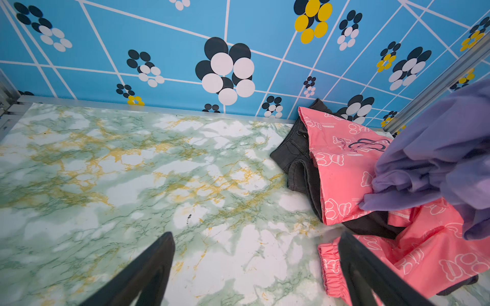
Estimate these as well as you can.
the pink garment located at (429, 255) camera distance: 31.3 cm
Image-frame vertical shift to point the jaws at the pink garment located at (429, 255): down
the pink garment located at (429, 255) sideways correction: 32.2 cm to the right
the lavender cloth located at (434, 163) lateral position vs fingertips: 27.6 cm to the right
lateral move to align with the coral-pink printed garment located at (351, 161): 22.1 cm to the right
fingertips to the coral-pink printed garment located at (351, 161) along approach axis: 26.2 cm
